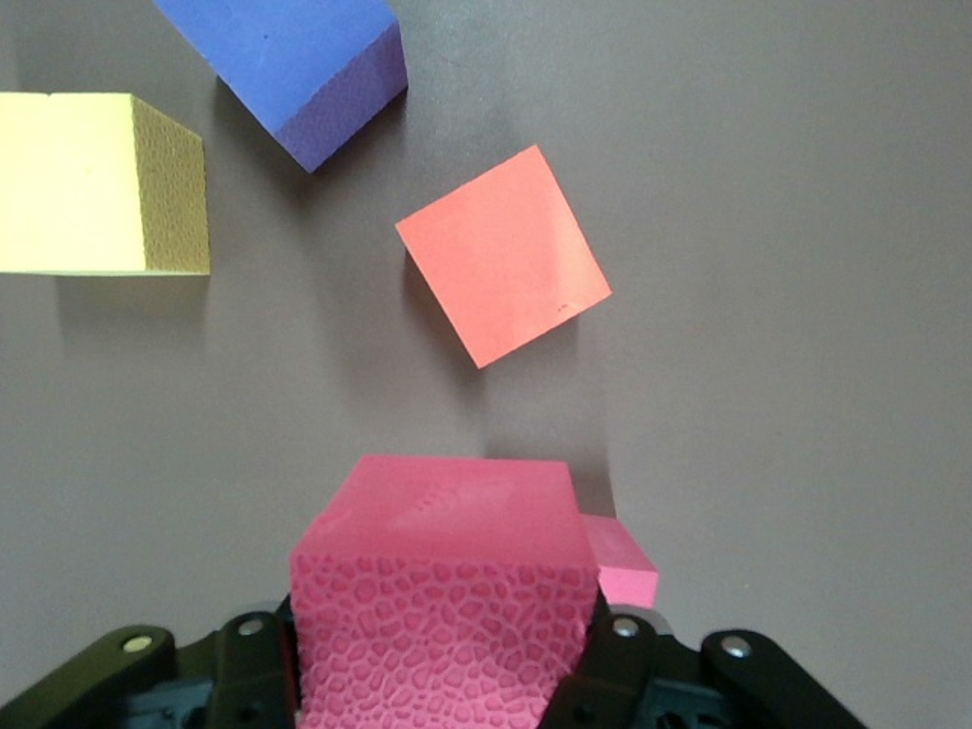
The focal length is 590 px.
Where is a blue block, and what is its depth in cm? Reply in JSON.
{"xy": [315, 67], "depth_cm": 20.5}
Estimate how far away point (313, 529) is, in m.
0.124
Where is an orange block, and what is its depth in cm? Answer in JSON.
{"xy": [501, 251], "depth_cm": 21.7}
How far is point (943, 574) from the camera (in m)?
0.315
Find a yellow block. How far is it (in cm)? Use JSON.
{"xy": [102, 175], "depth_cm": 20.3}
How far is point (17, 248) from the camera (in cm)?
20.4
